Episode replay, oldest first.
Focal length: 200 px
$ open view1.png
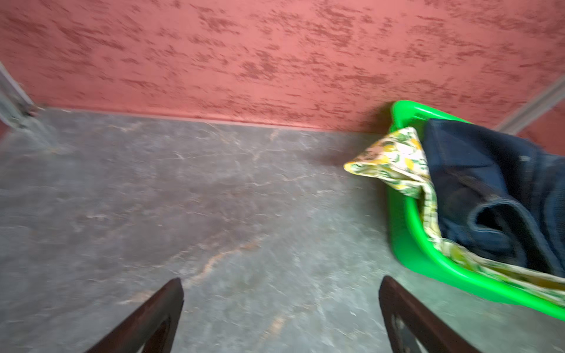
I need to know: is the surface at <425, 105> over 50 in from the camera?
No
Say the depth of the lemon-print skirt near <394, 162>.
11.2 in
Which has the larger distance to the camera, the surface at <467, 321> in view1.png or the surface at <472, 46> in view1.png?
The surface at <472, 46> in view1.png
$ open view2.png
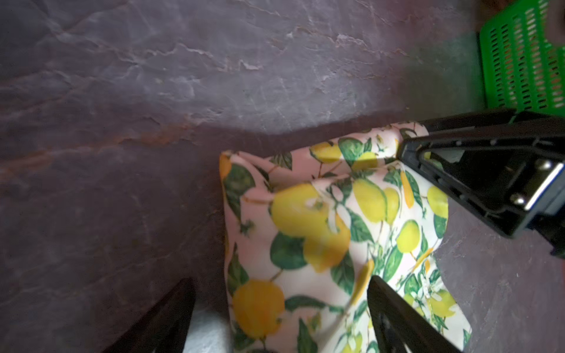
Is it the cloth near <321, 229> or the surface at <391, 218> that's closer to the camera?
The cloth near <321, 229>
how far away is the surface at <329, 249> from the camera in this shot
3.4 in
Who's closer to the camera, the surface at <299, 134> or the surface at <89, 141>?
The surface at <89, 141>
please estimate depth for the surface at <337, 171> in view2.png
4.7 in
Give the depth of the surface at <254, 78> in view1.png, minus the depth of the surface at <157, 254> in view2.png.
11.8 in
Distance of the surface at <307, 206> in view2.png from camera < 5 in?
Yes
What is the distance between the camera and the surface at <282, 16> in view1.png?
12.6 in
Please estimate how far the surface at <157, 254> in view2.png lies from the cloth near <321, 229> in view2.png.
3.0 in
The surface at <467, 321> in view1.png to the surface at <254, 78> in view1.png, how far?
20.5 in
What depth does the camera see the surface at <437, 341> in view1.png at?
2.4 in
